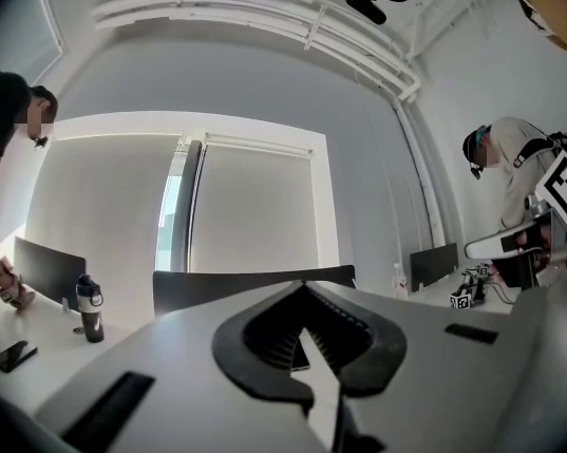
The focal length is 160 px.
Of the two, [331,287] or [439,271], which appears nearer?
[331,287]

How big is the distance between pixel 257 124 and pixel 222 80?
1.404 feet

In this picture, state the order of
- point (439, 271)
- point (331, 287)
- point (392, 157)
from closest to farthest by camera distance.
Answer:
1. point (331, 287)
2. point (439, 271)
3. point (392, 157)

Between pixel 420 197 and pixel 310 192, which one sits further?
pixel 420 197

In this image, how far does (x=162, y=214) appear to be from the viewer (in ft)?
2.369

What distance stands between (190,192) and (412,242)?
1.512 meters

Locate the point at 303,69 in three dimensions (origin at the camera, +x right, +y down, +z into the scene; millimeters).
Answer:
(134, -1367, 995)

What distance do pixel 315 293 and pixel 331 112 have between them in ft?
4.144

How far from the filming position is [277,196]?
0.926 m

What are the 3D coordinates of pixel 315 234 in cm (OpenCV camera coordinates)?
(18.9, 5.3, 94.9)

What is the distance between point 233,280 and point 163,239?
18.66 inches

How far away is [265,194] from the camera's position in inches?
35.78

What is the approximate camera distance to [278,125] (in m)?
0.797

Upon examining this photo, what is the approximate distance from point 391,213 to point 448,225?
82.3 cm

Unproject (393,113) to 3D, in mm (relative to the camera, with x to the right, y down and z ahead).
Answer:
(1253, -1300, 1303)

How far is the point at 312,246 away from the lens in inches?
36.66

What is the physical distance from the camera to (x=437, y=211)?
101.2 cm

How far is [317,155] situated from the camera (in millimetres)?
962

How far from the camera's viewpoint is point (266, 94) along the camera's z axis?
32.24 inches

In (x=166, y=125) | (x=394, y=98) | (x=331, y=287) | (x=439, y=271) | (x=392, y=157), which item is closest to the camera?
(x=331, y=287)

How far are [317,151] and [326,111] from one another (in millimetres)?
342

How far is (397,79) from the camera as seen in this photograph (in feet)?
3.415

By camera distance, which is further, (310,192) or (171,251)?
(310,192)
